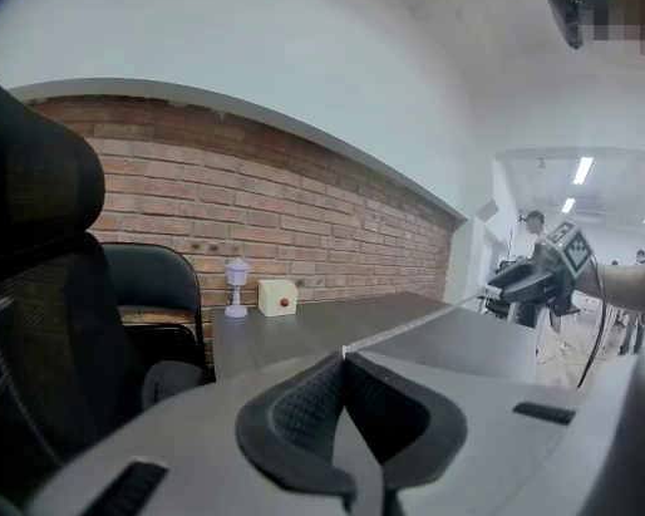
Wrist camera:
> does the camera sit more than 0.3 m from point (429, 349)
Yes
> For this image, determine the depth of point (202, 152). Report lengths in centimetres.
About 54.9 cm
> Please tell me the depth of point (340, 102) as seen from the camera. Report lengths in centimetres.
About 63.0 cm
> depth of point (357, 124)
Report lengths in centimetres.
About 68.8 cm
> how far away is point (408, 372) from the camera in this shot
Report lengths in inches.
About 2.9 in
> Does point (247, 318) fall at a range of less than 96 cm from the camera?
Yes
